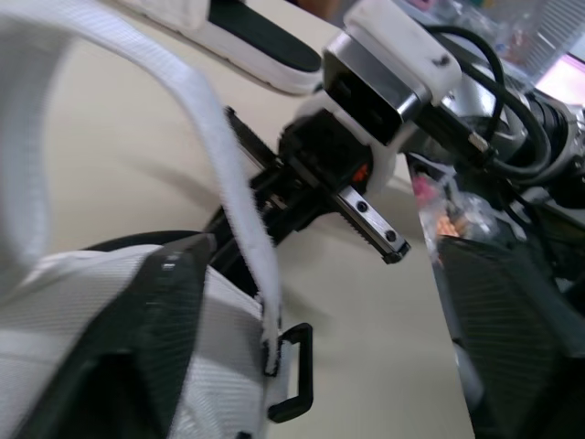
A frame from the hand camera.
Of the loose white strap located at column 220, row 147 and point column 220, row 15, the lower depth value goes to the loose white strap located at column 220, row 147.
The camera sees point column 111, row 317 at a depth of 0.063 m.
The loose white strap located at column 220, row 147 and point column 131, row 37 are 0.026 m apart.
Between point column 349, row 36 and point column 220, row 15, the distance is 0.254 m.
The range offset of point column 349, row 36 beyond point column 230, row 205 is 0.052 m.
The distance from the camera to point column 131, row 37 is 0.066 m.
Relative to the camera, point column 241, row 381 sits at a depth of 0.112 m.
